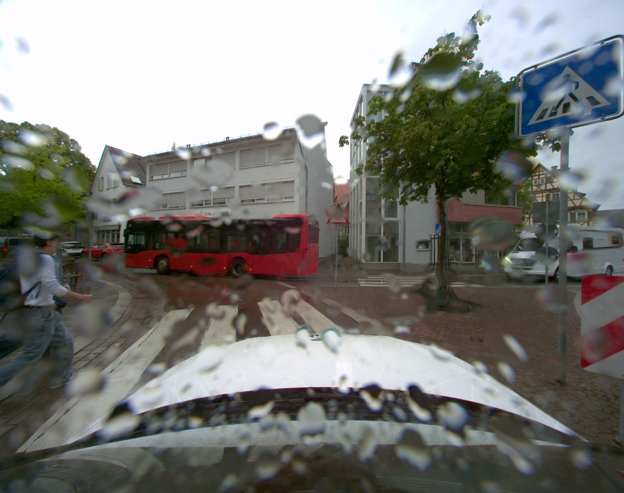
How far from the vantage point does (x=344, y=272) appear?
1433 centimetres

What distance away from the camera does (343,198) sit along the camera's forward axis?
31586 mm

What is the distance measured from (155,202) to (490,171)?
24528 millimetres

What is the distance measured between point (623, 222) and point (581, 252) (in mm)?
101593

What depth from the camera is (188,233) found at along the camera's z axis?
47.5ft

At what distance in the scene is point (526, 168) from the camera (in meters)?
5.76

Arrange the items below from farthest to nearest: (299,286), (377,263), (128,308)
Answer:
(377,263)
(299,286)
(128,308)

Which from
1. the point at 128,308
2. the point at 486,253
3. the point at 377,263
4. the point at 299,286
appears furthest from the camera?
the point at 486,253

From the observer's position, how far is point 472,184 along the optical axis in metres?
6.27

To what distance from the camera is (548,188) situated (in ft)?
107

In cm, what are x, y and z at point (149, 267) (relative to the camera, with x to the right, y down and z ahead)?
(-870, 113, 1220)

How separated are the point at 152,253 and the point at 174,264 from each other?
1.45 m

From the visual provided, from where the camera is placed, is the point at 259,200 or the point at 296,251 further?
the point at 259,200

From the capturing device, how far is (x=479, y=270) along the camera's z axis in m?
16.0

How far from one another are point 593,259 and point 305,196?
1580 centimetres

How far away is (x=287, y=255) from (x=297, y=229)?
49.3 inches

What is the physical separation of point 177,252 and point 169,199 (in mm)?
11559

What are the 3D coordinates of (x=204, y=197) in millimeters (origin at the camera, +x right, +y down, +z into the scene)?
(-9158, -3808, 19121)

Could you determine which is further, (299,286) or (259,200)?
(259,200)

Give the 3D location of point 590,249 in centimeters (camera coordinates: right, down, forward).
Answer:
(1308, 19, 1114)

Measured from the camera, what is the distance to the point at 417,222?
15420 mm

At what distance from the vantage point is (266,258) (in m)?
10.7

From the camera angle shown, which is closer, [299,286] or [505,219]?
[299,286]
